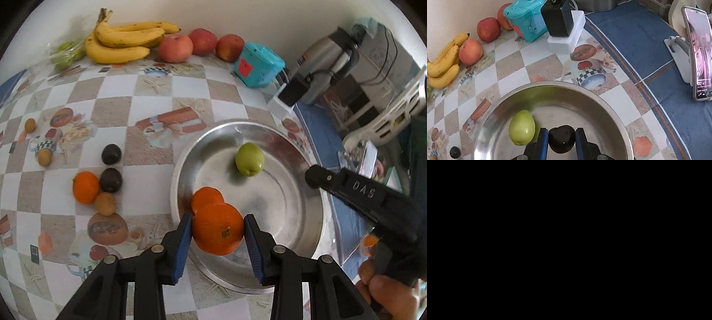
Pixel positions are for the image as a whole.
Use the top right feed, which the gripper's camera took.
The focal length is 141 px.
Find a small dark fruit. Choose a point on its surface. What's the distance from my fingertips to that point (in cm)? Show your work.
Where the fingertips would meet: at (561, 134), depth ≈ 12.9 cm
Small dark fruit: at (561, 138), depth ≈ 11.7 cm
Ahead = object depth - fingertip depth = 11.7 - 12.9 = -1.2 cm
Right of the fingertips ≈ 0.1 cm
Down from the fingertips ≈ 0.0 cm
Distance = sqrt(ahead^2 + right^2 + down^2) = sqrt((-1.2)^2 + 0.1^2 + 0.0^2) = 1.2 cm
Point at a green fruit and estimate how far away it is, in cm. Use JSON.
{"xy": [521, 130], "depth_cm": 17.8}
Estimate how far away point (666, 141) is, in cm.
15.1
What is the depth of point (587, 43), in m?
0.261
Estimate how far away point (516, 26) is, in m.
0.262
